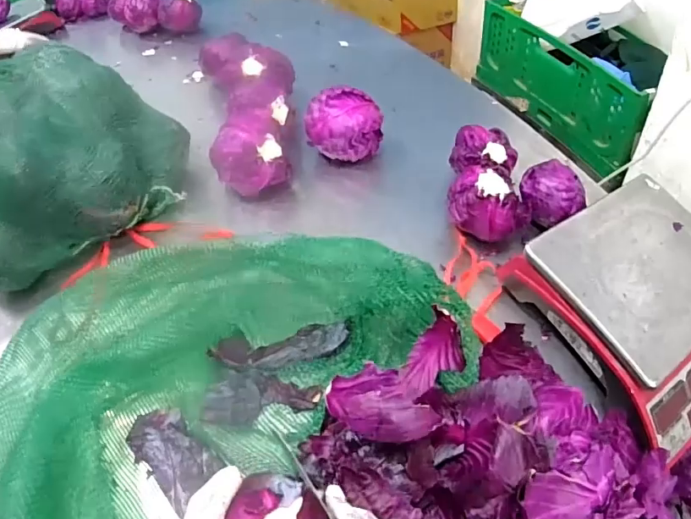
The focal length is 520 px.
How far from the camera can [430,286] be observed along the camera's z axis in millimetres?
557

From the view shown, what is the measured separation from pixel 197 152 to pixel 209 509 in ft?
2.173

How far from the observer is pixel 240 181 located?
2.437 feet

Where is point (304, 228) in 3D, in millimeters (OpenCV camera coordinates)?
(-58, -46, 756)

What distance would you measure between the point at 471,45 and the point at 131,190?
1.942 metres

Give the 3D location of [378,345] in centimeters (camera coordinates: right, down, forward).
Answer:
(3.8, 9.7, 59.0)

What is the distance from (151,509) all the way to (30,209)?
0.437m

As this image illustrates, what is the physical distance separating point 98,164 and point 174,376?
338mm

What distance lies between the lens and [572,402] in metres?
0.523

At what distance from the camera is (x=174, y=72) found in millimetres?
1111

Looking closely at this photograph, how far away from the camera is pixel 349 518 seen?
373mm

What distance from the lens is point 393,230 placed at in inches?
30.10

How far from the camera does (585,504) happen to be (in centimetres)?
44.4

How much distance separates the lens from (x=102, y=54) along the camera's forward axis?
1256 mm

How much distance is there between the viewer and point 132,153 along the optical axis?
28.22 inches

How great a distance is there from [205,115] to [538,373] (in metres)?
0.769

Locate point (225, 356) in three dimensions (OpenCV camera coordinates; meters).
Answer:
(-0.141, 0.114, 0.592)
